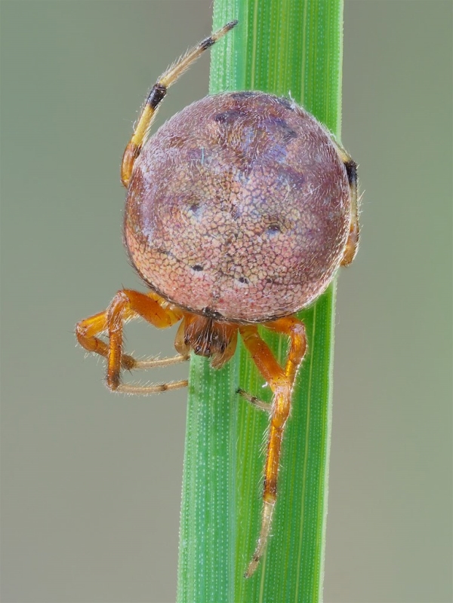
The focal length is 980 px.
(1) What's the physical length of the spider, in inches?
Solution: About 0.6 inches.
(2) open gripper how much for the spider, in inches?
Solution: That'd be about 0.2 inches.
